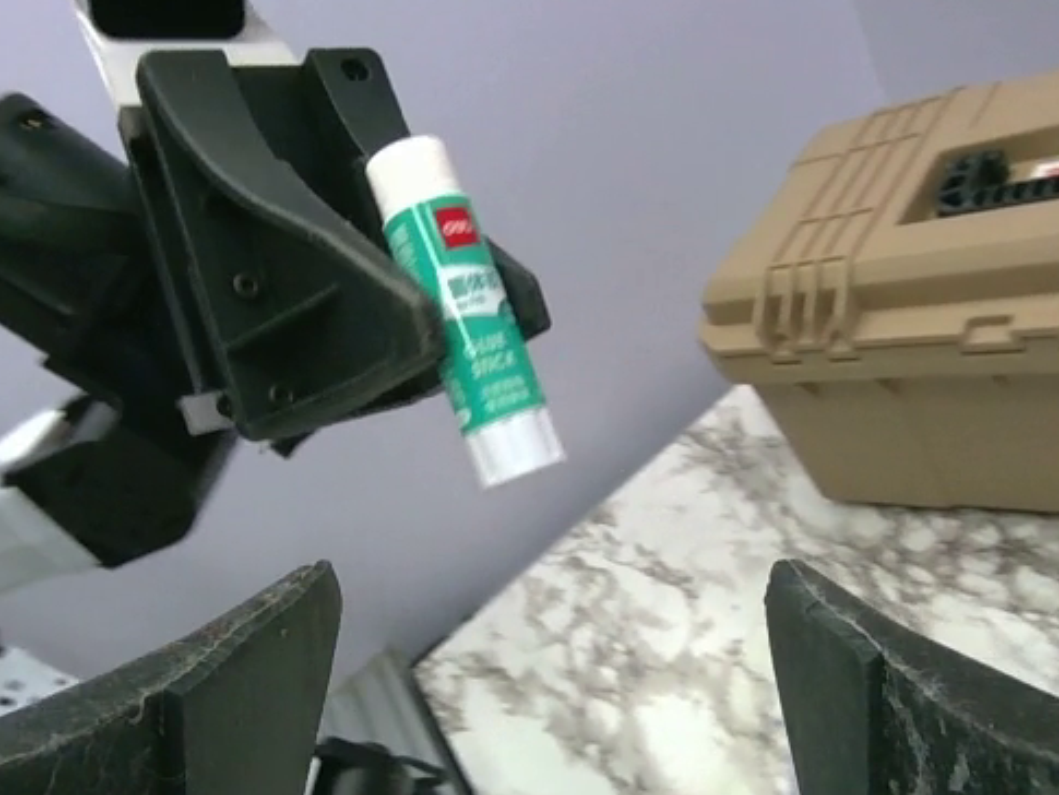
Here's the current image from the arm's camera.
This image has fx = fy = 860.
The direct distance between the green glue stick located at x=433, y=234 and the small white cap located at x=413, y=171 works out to 1.4 cm.
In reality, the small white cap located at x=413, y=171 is 1.7 cm wide.
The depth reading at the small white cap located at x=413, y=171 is 17.1 cm.
